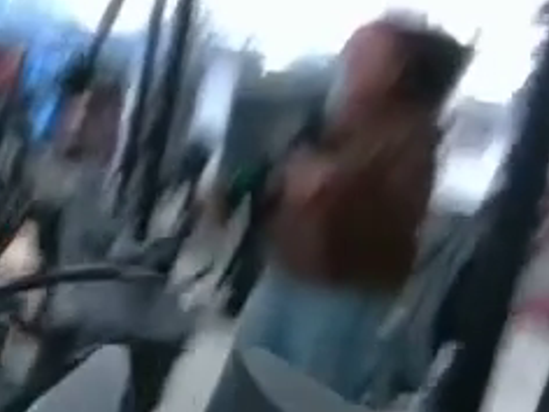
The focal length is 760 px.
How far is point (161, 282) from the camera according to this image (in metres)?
0.790

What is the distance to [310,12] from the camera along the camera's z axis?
429.8 centimetres

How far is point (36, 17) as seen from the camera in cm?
460.7

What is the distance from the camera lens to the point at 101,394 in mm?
83

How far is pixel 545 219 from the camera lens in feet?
2.248

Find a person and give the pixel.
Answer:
(354, 199)
